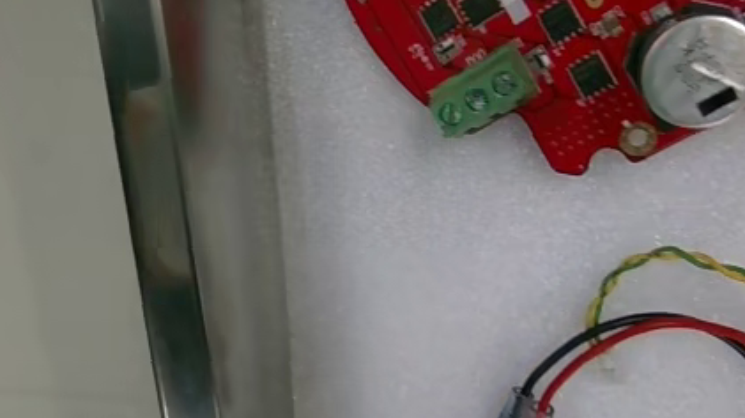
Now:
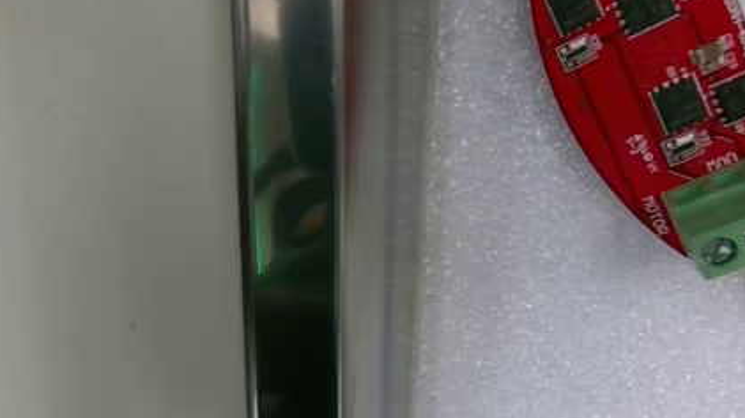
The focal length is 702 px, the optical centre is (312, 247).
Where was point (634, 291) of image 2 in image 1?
[436, 165]
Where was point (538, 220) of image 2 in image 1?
[359, 116]
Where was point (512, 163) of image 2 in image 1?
[333, 75]
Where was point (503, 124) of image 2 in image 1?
[323, 46]
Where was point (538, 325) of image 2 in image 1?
[370, 197]
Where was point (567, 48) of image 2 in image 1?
out of view
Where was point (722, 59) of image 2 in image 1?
out of view
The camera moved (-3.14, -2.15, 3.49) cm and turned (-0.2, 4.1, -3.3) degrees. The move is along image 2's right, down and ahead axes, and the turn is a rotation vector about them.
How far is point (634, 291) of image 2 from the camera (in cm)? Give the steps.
Same point in image 1: (436, 165)
Lens distortion: small
Corrected for the turn = (436, 165) rotated by (0.2, -4.1, 3.3) degrees = (389, 169)
Disparity in x = 389 - 634 = -245 px
Pixels from centre = 389 - 312 = 77 px
Depth = (focal length * move right - pixels from centre * move ahead) / disparity = (702 * (-3.14) - 77 * 3.49) / (-245) = (-2204.28 - 268.73) / (-245) = -2473.01 / (-245) = 10.1 cm
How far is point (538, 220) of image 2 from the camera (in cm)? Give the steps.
Same point in image 1: (359, 116)
Lens distortion: small
Corrected for the turn = (359, 116) rotated by (0.2, -4.1, 3.3) degrees = (316, 115)
Disparity in x = 316 - 538 = -222 px
Pixels from centre = 316 - 312 = 4 px
Depth = (focal length * move right - pixels from centre * move ahead) / disparity = (702 * (-3.14) - 4 * 3.49) / (-222) = (-2204.28 - 13.96) / (-222) = -2218.24 / (-222) = 10.0 cm
